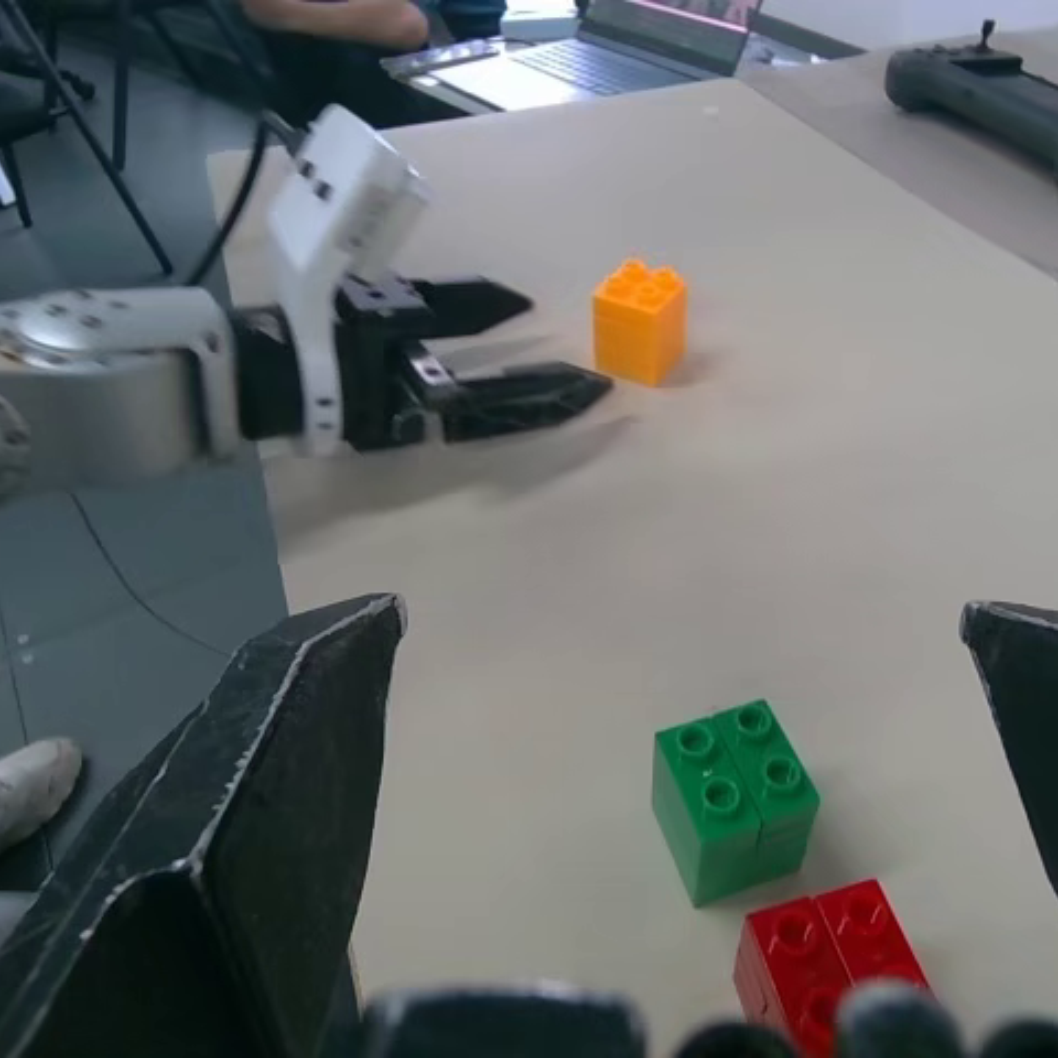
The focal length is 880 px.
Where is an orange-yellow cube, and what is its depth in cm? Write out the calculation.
Pixel: (638, 307)
Edge pixels: (640, 261), (640, 382)
Size in pixels = 382 − 261 = 121 px
Real size ≈ 5.1 cm
Distance from the camera = focal length × real size / size in pixels = 880 × 5.1 / 121 = 37.1 cm
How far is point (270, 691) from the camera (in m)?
0.07
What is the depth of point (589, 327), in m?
0.41
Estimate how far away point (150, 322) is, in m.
0.29
